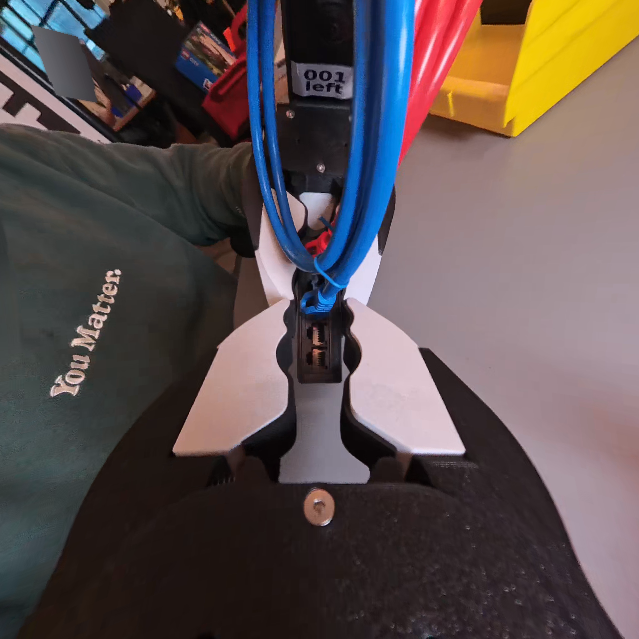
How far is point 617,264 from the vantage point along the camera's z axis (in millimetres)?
176

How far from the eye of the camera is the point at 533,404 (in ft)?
0.551

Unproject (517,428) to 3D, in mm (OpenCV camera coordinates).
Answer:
(123, 68, 167)

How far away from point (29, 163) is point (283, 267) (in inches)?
11.18

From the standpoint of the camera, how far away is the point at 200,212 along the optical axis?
0.367 metres

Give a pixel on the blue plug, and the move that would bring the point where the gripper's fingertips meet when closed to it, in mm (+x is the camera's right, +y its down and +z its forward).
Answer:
[319, 301], offset (0, -1, -3)

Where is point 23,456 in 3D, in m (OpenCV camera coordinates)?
(-0.200, 0.093, 0.181)

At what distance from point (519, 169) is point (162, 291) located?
365 millimetres

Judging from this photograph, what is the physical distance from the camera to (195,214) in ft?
1.207

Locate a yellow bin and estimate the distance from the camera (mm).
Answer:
[553,69], 213 mm

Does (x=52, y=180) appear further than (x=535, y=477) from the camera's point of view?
Yes

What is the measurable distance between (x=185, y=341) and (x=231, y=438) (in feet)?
0.833

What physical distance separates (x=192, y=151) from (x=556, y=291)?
1.364 ft

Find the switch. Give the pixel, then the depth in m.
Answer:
[318,375], 0.151 m

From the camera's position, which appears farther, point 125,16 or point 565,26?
point 125,16

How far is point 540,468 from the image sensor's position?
0.155 meters

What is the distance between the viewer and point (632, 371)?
152 millimetres

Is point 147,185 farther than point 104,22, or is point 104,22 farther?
point 104,22

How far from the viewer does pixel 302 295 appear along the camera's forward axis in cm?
15.8

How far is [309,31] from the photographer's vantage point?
0.121m
